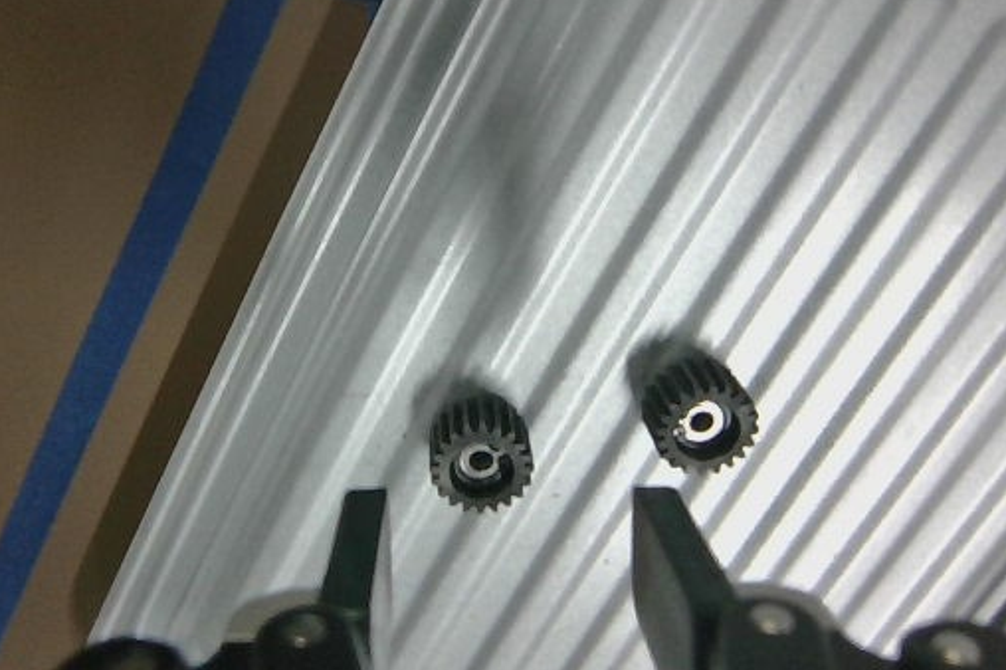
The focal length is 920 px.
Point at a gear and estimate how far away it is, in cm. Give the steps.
Position in the image: (480, 439)
Endpoints: (481, 395), (481, 510)
Size in pixels = 510 - 395 = 115 px
True size: about 2.3 cm
Distance from the camera = focal length * true size / size in pixels = 920 * 2.3 / 115 = 18.4 cm
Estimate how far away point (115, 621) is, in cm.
20.7
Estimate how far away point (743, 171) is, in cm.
18.2
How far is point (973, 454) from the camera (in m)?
0.20
